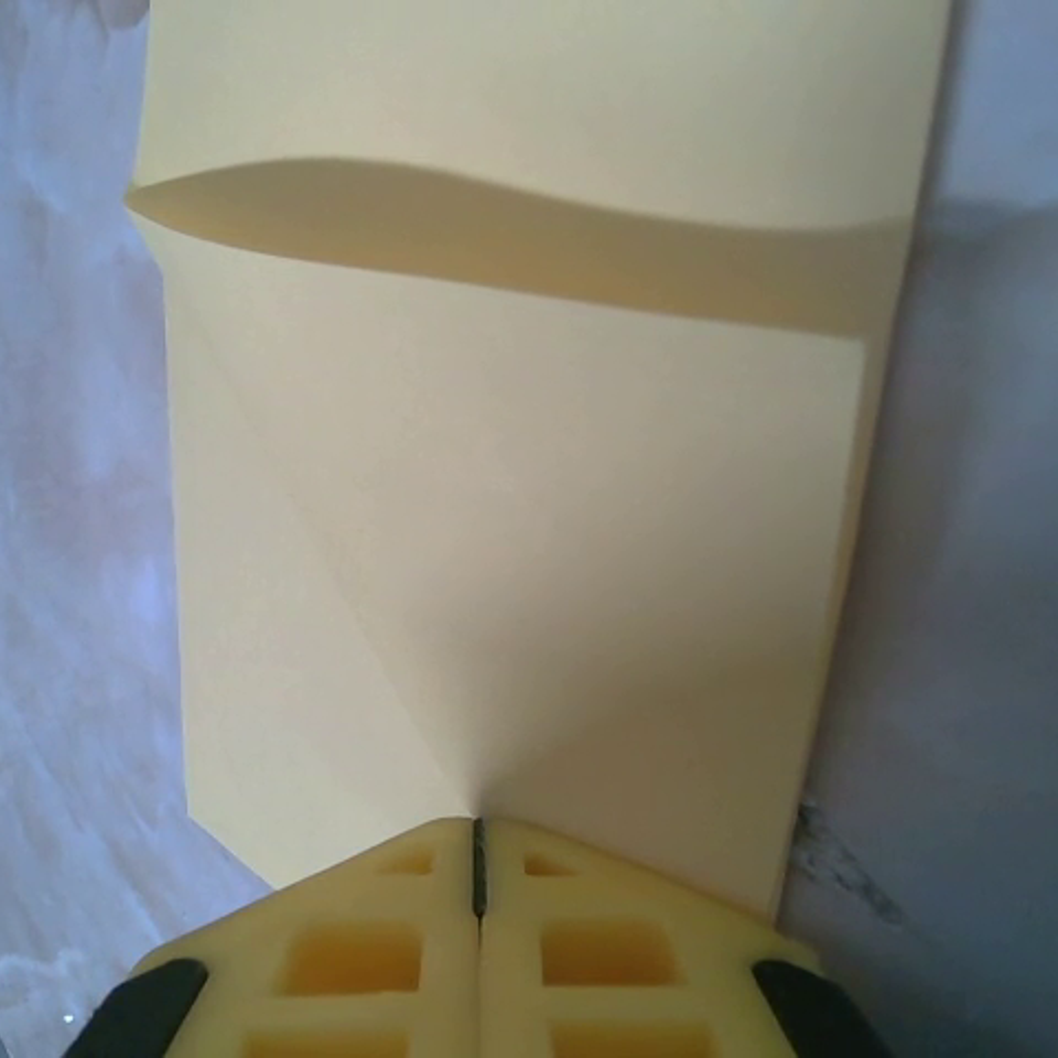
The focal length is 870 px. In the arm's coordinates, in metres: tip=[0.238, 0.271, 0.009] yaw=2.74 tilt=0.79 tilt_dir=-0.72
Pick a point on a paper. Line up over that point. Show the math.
Paper: pixel (525, 530)
Where the gripper would land: (494, 860)
Gap right in the image ≈ 0.006 m
Gap up in the image ≈ 0.038 m
Image right, in the arm's axes = (cos(yaw), sin(yaw)) = (cos(2.74), sin(2.74)) = (-0.920, 0.391)
Image up, in the arm's axes = (-sin(yaw), cos(yaw)) = (-0.391, -0.920)
Move = gap right × image right + gap up × image up = 0.006 × (-0.920, 0.391) + 0.038 × (-0.391, -0.920) = (-0.020, -0.033) m
Goal = tip + move = (0.238, 0.271) + (-0.020, -0.033) = (0.218, 0.238) m
Distance to move = √((-0.020)² + (-0.033)²) = 0.039 m
Lined up already (within 0.02 m)? 0.039 ≥ 0.02, so no
